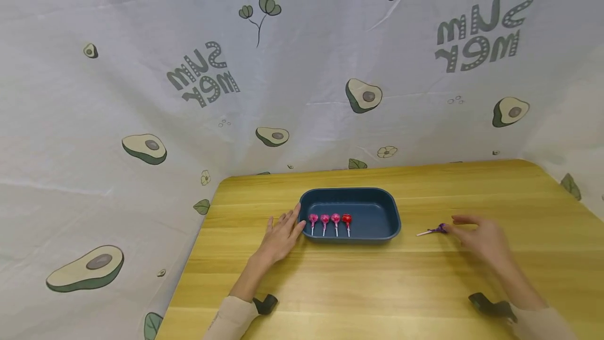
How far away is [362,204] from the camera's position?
0.607m

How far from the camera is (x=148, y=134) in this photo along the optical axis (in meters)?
0.488

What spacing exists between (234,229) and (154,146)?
321 mm

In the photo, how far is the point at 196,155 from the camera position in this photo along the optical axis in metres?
0.649

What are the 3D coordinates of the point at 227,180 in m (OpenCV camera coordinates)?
(-0.234, 0.044, 0.789)

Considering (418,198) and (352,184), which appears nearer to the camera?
(418,198)

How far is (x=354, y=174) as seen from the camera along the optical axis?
2.379 feet

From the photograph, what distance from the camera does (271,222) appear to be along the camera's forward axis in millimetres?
595

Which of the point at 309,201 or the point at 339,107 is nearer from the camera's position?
the point at 339,107

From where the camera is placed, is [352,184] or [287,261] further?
[352,184]

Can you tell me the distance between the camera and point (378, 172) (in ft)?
2.344

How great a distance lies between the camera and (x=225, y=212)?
2.287 ft

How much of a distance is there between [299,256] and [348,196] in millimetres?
226

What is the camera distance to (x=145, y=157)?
0.484 meters

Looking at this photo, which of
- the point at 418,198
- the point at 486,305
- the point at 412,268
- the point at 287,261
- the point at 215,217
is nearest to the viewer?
the point at 486,305

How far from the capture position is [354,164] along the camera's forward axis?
28.52 inches

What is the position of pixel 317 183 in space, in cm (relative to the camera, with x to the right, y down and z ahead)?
(8.1, 5.2, 72.5)

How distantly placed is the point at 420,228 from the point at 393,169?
0.235 meters

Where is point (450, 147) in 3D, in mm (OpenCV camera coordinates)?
(460, -72, 643)

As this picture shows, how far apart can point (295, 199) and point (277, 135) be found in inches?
8.85

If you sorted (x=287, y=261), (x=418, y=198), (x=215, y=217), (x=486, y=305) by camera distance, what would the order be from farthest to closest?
1. (x=215, y=217)
2. (x=418, y=198)
3. (x=287, y=261)
4. (x=486, y=305)

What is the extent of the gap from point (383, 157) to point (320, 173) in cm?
21.0

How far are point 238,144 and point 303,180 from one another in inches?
9.78
